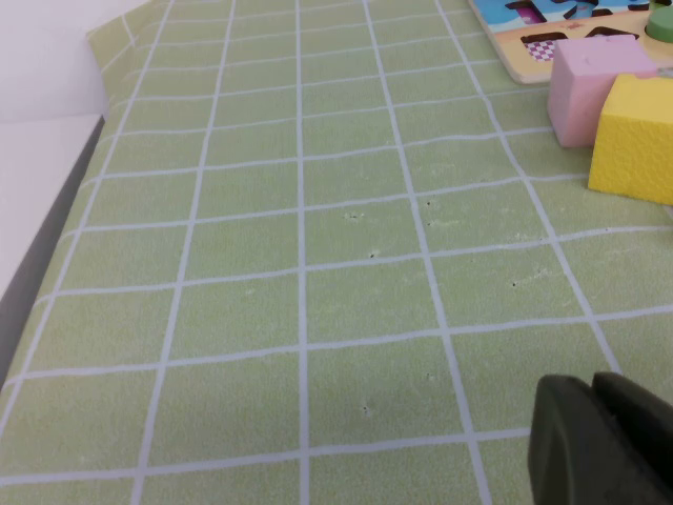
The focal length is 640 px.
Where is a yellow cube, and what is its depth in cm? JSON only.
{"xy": [632, 163], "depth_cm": 24.5}
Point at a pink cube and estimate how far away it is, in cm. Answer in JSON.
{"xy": [587, 63], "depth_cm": 26.8}
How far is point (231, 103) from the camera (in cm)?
35.3
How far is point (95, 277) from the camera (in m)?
0.250
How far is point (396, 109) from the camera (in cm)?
32.9
